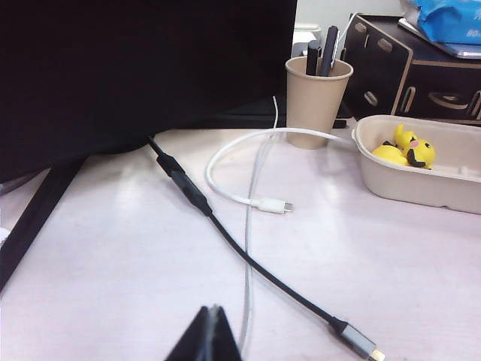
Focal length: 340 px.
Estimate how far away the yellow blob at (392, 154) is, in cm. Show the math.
Actual size ≈ 3.1 cm
Opposite edges: (374, 149), (405, 158)
Size in pixels = √((405 − 374)² + (158 − 149)²) = 32 px
Distance from the camera = focal length × actual size ÷ size in pixels = 340 × 3.1 ÷ 32 = 32.9 cm
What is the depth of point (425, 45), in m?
0.39
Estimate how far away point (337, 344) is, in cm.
21.7
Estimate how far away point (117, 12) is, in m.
0.25
